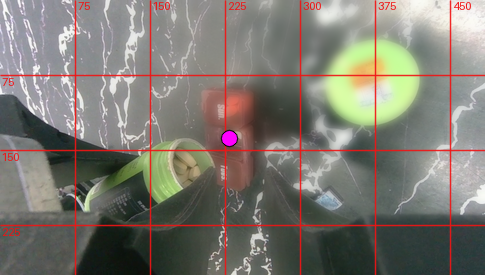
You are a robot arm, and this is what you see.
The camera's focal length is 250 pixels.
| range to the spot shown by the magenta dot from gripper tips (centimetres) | 6 |
